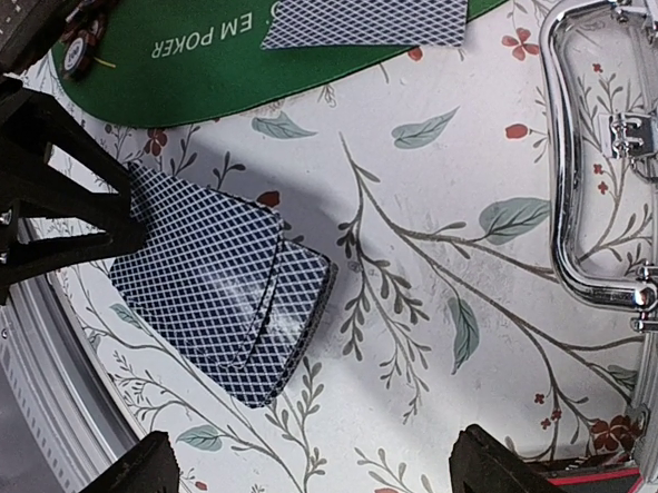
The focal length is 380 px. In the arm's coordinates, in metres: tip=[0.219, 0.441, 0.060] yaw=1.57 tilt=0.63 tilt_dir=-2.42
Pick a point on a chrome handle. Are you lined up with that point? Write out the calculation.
Chrome handle: pixel (635, 296)
Going straight down, the gripper lands at: (369, 396)
Offset right in the image ≈ 0.088 m
Offset up in the image ≈ 0.039 m
Image right, in the arm's axes = (cos(yaw), sin(yaw)) = (cos(1.57), sin(1.57)) = (0.001, 1.000)
Image up, in the arm's axes = (-sin(yaw), cos(yaw)) = (-1.000, 0.001)
Move = offset right × image right + offset up × image up = 0.088 × (0.001, 1.000) + 0.039 × (-1.000, 0.001) = (-0.039, 0.088) m
Target = tip + move = (0.219, 0.441) + (-0.039, 0.088) = (0.180, 0.529) m
Distance to move = √((-0.039)² + 0.088²) = 0.096 m
Lined up (within 0.02 m)? 0.096 ≥ 0.02, so no
